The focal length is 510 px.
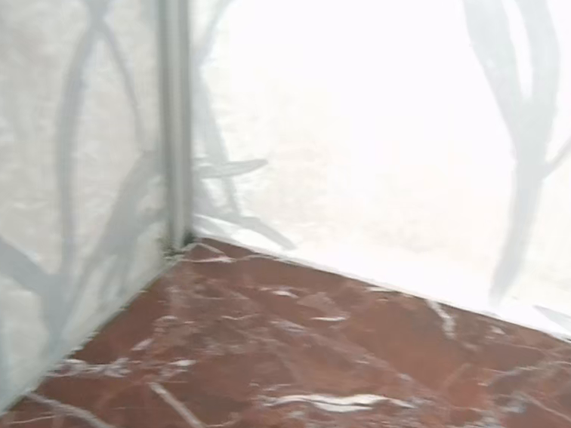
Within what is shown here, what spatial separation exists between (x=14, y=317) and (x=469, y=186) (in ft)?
1.479

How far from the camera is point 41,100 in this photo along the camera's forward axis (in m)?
0.452

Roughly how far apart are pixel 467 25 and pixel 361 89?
11.3 centimetres

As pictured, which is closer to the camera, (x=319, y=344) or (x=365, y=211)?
(x=319, y=344)

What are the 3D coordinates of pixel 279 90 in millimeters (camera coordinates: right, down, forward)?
(-4, -117, 574)

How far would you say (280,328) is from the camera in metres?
0.477

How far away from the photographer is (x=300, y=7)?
1.769 ft

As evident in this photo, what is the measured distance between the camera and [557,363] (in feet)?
1.517

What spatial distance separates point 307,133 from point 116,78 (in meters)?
0.196

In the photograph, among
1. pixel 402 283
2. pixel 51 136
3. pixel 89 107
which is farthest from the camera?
pixel 402 283

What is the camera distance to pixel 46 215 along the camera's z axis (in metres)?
0.476

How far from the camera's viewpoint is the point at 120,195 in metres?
0.565

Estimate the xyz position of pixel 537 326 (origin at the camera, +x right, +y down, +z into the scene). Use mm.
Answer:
(273, 115, 519)

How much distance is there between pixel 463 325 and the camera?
0.508m

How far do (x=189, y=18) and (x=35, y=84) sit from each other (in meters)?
0.192

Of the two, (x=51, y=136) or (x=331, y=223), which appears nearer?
(x=51, y=136)

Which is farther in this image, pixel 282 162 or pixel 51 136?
pixel 282 162

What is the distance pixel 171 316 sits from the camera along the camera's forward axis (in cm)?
48.3

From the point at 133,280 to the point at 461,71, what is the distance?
0.416 m

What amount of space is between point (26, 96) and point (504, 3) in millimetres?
411

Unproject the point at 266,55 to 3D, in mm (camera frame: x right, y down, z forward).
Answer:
(-17, -149, 567)

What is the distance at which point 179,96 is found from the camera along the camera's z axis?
23.41 inches

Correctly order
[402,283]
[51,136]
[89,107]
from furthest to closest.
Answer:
1. [402,283]
2. [89,107]
3. [51,136]
